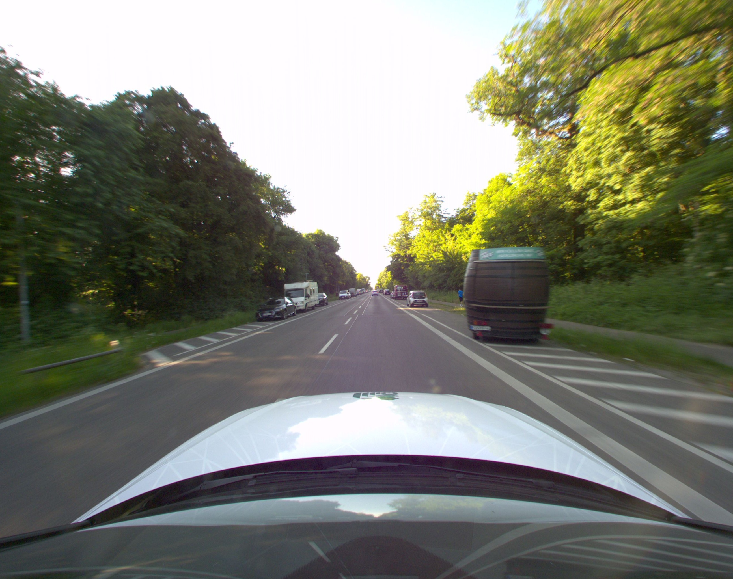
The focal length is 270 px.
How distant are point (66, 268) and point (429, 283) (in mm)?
39733

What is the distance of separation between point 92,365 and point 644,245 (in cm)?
2359

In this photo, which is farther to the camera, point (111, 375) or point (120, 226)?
point (120, 226)

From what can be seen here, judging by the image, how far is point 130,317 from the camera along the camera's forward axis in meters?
19.6

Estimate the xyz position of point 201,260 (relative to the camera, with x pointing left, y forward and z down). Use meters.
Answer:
(10.28, 16.52, -1.63)

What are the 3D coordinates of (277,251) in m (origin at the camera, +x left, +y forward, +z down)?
(10.52, 30.65, -3.99)

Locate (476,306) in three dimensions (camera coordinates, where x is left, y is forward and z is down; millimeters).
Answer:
(-3007, 7895, 517)

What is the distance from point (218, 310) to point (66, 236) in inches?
435

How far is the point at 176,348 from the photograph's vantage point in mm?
9081

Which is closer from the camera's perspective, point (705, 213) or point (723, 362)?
point (723, 362)

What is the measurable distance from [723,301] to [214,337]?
1711 centimetres

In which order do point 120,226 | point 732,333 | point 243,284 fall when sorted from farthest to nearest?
point 243,284
point 120,226
point 732,333

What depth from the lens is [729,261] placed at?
8.79 metres

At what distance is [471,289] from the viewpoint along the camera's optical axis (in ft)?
26.1

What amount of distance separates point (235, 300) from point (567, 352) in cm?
2323

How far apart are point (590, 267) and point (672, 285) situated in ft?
36.5

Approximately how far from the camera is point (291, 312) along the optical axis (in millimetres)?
19216

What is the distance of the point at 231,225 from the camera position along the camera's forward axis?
1767cm

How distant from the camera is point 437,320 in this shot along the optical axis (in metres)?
13.4

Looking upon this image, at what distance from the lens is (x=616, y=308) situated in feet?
34.0

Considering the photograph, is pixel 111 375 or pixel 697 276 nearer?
pixel 111 375

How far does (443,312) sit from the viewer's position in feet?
58.9

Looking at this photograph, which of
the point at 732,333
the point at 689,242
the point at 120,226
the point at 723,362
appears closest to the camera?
the point at 723,362
